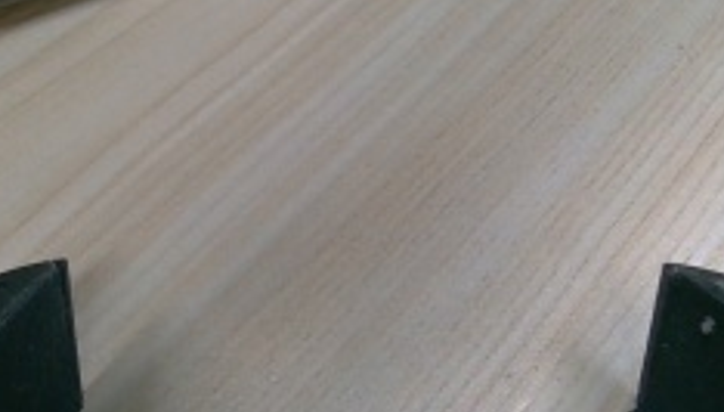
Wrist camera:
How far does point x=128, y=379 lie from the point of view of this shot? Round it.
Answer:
0.10 m
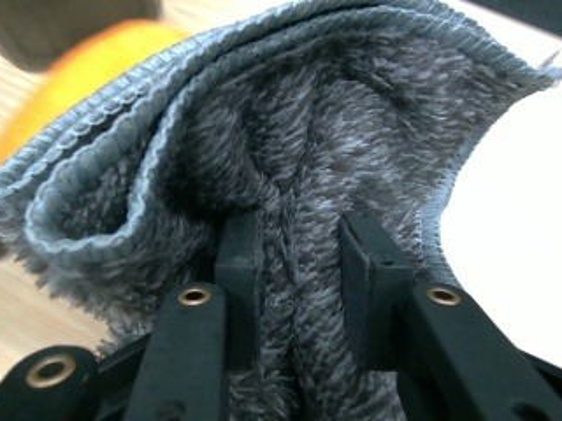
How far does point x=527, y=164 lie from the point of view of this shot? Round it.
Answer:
0.28 m
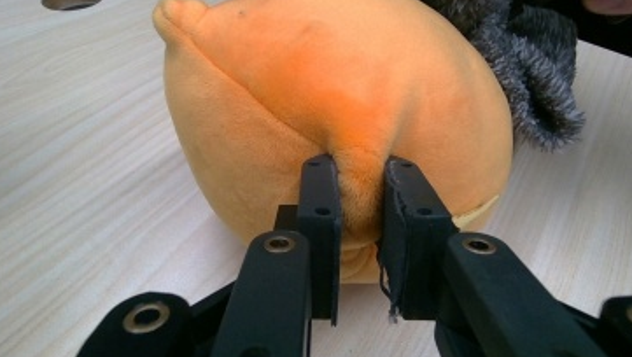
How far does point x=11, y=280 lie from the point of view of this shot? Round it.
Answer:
0.17 m
